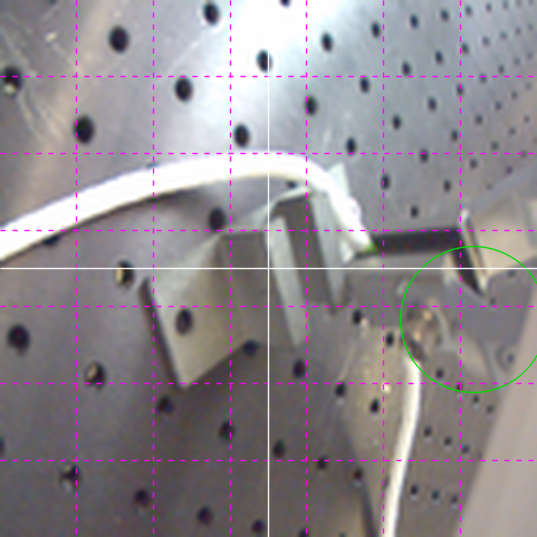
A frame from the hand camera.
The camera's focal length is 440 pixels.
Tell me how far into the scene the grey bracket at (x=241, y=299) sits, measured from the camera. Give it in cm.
15 cm
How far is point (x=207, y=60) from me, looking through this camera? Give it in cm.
14 cm
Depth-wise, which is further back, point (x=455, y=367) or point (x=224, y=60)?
point (x=455, y=367)
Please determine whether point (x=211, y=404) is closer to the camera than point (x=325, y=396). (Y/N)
Y
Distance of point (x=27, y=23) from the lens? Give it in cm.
11 cm
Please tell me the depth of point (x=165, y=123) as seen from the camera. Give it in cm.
14 cm
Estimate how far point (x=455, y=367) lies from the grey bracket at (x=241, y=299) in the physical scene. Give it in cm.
16 cm
